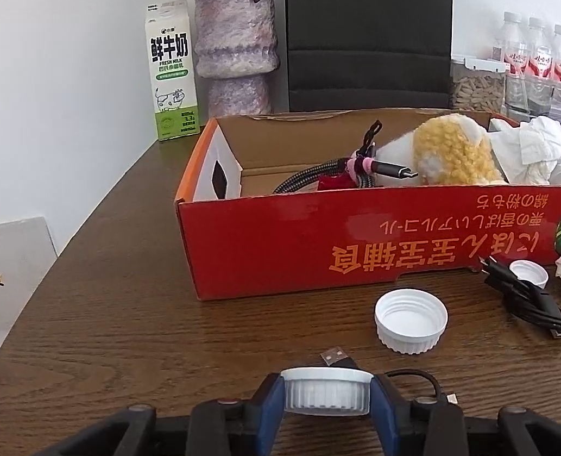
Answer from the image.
Which of the surface at x=422, y=243 and the surface at x=505, y=403 is at the greater distance from the camera?
A. the surface at x=505, y=403
B. the surface at x=422, y=243
B
Next: the surface at x=123, y=405 or the surface at x=64, y=151, which is closer to the camera?
A. the surface at x=64, y=151
B. the surface at x=123, y=405
B
Which has the lower depth value, the surface at x=142, y=213 or the surface at x=364, y=209?
A. the surface at x=142, y=213
B. the surface at x=364, y=209
B
Quick check: how far is the surface at x=142, y=213 from the surface at x=164, y=326?
A. 189 millimeters
B. 353 millimeters
A
How far away from the viewer does the surface at x=164, y=326 sit?
A. 246 millimeters
B. 127 millimeters
A
